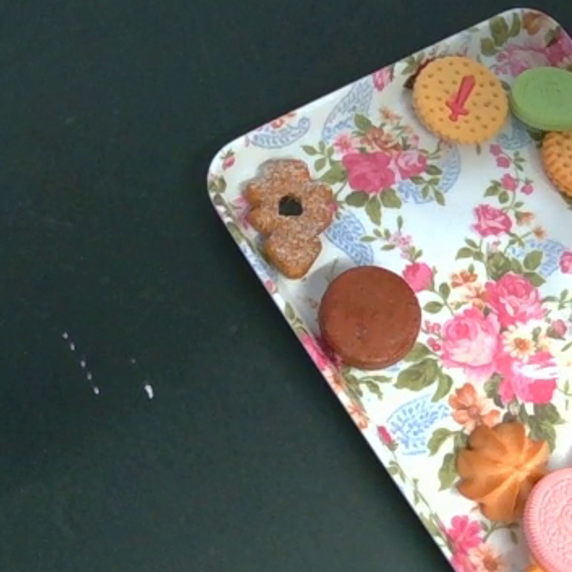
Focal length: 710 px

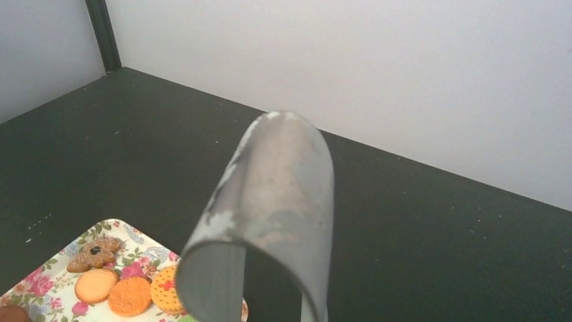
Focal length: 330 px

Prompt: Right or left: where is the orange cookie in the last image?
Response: left

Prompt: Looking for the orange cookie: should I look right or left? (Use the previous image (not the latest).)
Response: right

